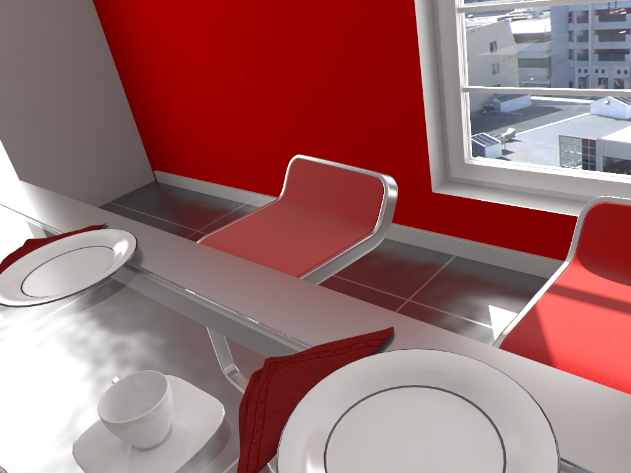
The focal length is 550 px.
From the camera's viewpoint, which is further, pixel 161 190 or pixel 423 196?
pixel 161 190

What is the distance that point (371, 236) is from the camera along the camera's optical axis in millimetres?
1301

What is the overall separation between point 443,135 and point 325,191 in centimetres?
116

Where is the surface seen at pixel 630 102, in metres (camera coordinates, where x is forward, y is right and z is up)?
(1.86, 1.07, 0.46)

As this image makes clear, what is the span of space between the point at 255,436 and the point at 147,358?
0.64 ft

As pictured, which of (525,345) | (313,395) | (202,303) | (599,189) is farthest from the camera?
(599,189)

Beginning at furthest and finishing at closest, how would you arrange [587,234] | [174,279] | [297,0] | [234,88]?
[234,88] > [297,0] > [587,234] > [174,279]

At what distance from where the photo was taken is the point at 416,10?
2.10 meters

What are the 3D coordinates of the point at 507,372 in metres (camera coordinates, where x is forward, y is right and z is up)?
(0.49, 0.17, -0.12)

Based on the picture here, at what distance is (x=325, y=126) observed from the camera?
272 cm

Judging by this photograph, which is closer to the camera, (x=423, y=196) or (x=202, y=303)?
(x=202, y=303)

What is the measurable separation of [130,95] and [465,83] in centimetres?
256

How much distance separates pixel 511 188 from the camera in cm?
233

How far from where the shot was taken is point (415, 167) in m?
2.46

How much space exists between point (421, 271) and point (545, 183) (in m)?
0.64

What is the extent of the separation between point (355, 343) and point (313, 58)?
7.27 ft

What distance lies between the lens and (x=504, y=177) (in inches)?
90.6

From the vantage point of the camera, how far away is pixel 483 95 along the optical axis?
2212 millimetres

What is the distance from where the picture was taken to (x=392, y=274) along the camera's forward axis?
2475 mm

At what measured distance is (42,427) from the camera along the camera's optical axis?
54 cm

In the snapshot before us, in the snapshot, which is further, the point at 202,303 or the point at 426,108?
the point at 426,108

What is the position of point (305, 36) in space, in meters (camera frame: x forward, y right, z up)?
(2.53, -0.04, 0.93)

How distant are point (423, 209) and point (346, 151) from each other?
481 mm
